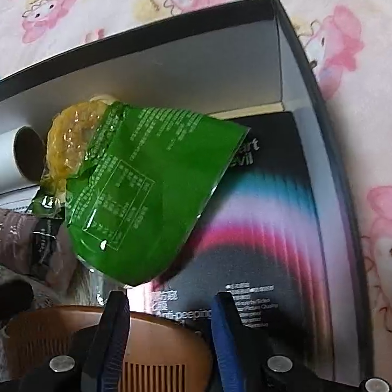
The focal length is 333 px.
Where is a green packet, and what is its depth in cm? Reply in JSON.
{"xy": [141, 191], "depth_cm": 15.3}
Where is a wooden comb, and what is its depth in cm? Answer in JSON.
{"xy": [157, 363], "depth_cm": 14.7}
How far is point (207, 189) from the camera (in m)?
0.159
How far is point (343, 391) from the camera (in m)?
0.067
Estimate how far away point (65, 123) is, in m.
0.158
